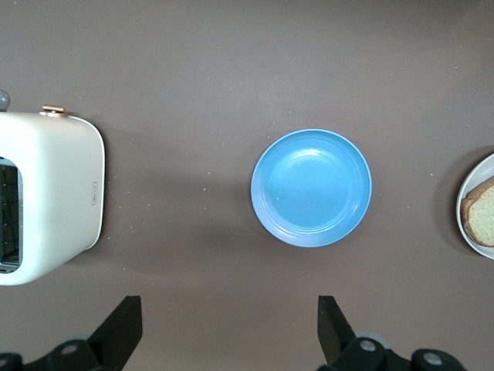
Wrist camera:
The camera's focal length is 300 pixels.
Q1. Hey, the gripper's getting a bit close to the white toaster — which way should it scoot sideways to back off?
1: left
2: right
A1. 2

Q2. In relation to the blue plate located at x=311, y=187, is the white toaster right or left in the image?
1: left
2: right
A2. 1

